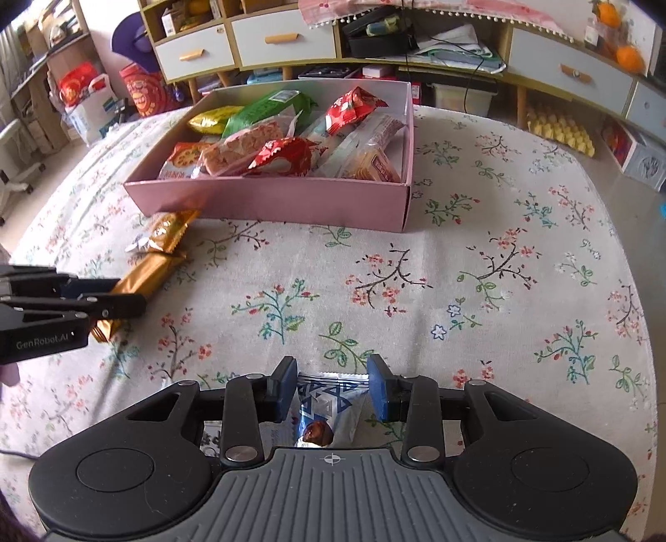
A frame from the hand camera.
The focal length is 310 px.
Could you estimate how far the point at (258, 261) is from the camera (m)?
0.224 metres
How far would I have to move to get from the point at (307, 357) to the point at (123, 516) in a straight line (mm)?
150 millimetres
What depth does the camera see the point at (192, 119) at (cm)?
29.3 centimetres
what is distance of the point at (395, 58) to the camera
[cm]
77.6 centimetres
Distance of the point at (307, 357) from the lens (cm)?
18.1 centimetres
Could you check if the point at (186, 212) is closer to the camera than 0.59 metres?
yes
